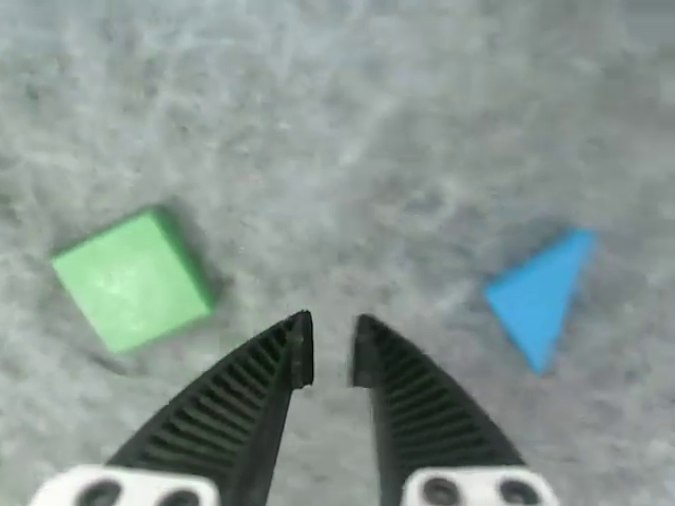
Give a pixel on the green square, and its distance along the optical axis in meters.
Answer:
(132, 276), 0.146 meters

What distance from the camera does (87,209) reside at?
0.480 feet

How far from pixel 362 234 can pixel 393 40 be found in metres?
0.057

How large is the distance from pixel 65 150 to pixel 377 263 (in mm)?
99

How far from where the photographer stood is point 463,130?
142 millimetres

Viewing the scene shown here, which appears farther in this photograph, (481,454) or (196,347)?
(196,347)

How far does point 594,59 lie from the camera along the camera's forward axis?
5.39 inches

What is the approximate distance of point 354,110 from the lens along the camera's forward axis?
140mm

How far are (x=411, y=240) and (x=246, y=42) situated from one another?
0.249ft

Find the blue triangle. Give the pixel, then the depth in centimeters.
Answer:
(538, 296), 14.7 centimeters

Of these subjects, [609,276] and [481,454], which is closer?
[481,454]

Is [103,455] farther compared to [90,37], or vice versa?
[103,455]

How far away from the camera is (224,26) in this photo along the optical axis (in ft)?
0.436

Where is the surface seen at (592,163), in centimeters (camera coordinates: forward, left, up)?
(14.5, -7.8, 2.5)

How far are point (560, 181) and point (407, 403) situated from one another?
0.298 ft

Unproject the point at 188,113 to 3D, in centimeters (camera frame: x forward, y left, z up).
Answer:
(13.9, 4.2, 3.9)

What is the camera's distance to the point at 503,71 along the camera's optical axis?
0.137 m

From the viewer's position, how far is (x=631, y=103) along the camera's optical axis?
5.54 inches

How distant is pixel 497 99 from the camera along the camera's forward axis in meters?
0.140
